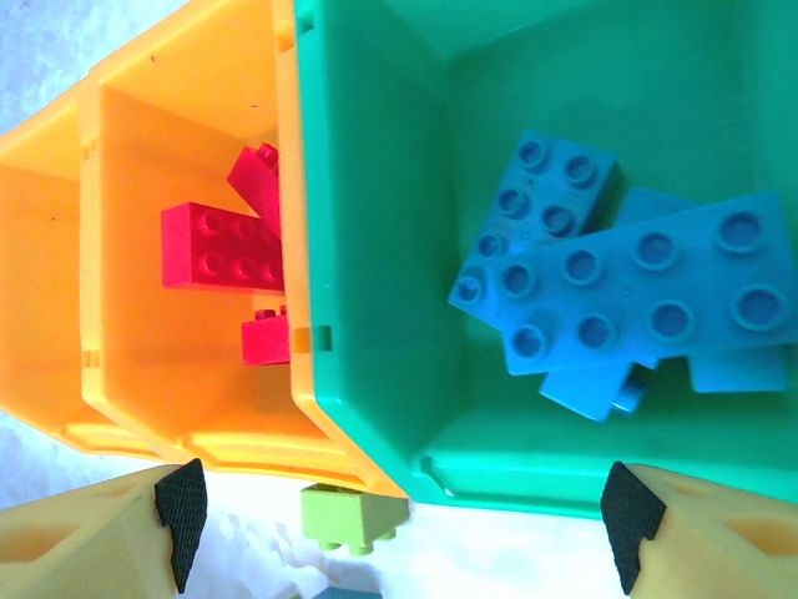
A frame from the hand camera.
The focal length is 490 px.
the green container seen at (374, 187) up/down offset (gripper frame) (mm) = up 40
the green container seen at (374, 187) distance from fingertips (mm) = 87
